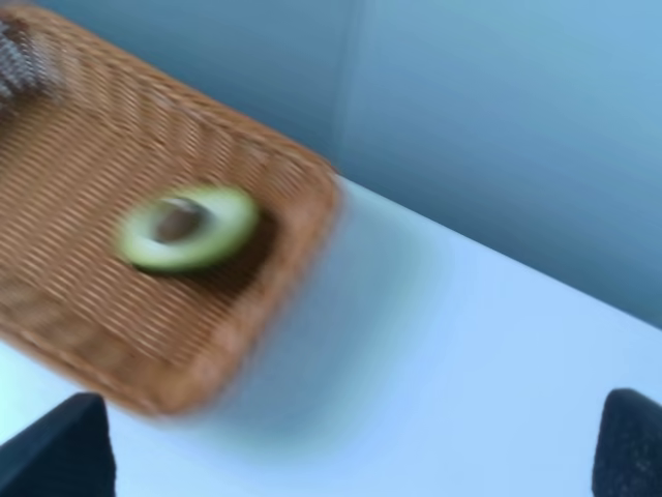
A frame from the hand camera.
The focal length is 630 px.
distance from camera to the spot at (410, 38)?
Options: 703 millimeters | 463 millimeters
463 millimeters
Does the spot at (94, 258) or the spot at (65, 355) sit farther from the camera?
Options: the spot at (94, 258) | the spot at (65, 355)
the spot at (94, 258)
i need the depth for the spot at (508, 32)
Options: 415 millimeters | 823 millimeters
415 millimeters
depth of the spot at (540, 356)
Options: 920 millimeters | 1759 millimeters | 481 millimeters
481 millimeters
What is the depth value of the spot at (92, 225)?
Options: 465 millimeters | 747 millimeters | 1201 millimeters
465 millimeters
The spot at (508, 32) from the spot at (410, 38), distance?
Options: 17 millimeters | 76 millimeters | 164 millimeters | 35 millimeters
76 millimeters
What depth would a depth sensor at the camera report for the spot at (584, 465)?
Options: 462 millimeters | 251 millimeters
462 millimeters
